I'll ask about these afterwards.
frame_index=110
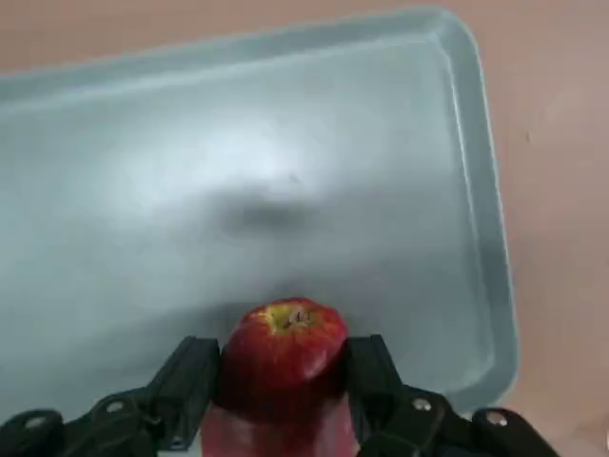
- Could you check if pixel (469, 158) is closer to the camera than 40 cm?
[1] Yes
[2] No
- 1
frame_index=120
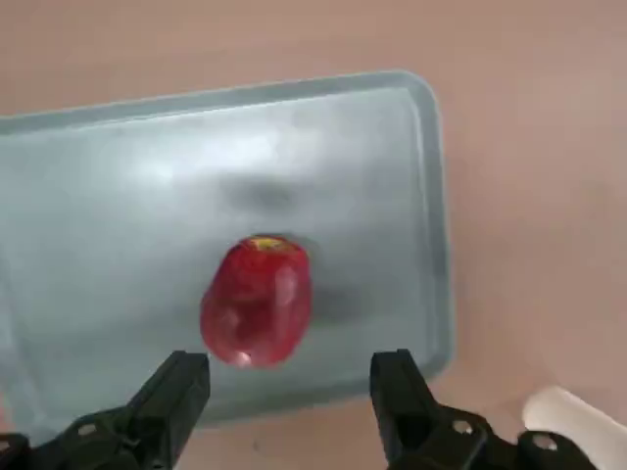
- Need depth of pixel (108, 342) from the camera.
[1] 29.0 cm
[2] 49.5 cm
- 1
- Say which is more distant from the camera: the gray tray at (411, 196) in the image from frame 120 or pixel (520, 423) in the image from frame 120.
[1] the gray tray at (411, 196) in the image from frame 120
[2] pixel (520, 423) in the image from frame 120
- 2
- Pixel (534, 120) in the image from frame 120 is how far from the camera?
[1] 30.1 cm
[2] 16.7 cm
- 1
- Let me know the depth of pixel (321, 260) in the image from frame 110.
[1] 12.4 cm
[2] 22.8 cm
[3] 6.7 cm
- 2
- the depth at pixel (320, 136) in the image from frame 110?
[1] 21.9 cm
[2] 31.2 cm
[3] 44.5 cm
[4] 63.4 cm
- 1
